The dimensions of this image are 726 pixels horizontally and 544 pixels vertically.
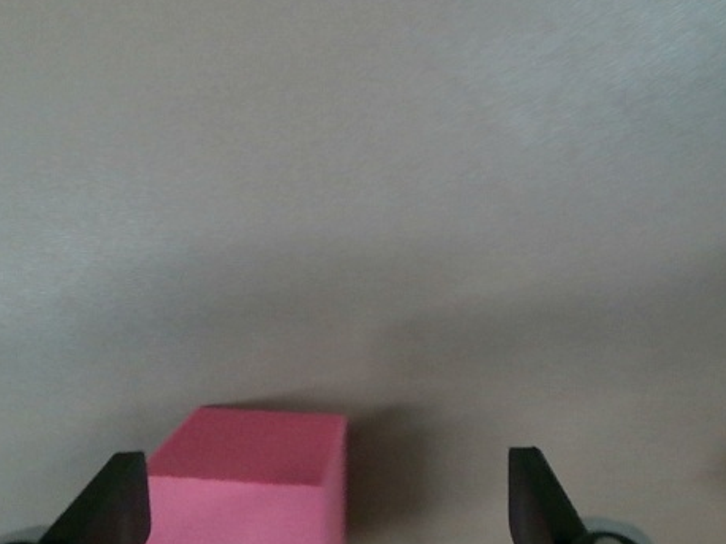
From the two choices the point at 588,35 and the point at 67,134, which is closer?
the point at 588,35

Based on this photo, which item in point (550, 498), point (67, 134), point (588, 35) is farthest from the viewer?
point (67, 134)

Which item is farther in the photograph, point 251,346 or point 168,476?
point 251,346

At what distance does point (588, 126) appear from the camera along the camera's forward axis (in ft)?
0.722

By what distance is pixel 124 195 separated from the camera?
23.9cm

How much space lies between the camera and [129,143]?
0.236 metres

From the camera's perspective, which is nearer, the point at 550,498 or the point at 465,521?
the point at 550,498

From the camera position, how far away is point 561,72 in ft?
0.715

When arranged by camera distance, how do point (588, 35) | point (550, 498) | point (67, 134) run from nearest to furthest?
point (550, 498)
point (588, 35)
point (67, 134)

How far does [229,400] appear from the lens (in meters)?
0.249

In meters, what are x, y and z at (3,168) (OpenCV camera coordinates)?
(-0.143, -0.041, 0.242)

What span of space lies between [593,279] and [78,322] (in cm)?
20.3

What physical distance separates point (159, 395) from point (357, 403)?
8.0 cm

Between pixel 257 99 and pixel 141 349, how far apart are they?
0.110 m

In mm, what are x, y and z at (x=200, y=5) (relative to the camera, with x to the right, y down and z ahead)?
(-61, -100, 225)

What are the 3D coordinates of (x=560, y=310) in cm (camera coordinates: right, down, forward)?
(7.5, 1.4, 23.2)

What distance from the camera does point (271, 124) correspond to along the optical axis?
230mm

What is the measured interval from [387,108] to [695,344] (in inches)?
5.72

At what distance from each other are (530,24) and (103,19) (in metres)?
0.161

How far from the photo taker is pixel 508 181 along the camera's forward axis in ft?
0.741

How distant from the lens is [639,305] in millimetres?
229

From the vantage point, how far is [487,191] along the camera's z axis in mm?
227

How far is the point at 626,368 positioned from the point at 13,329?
0.244 m
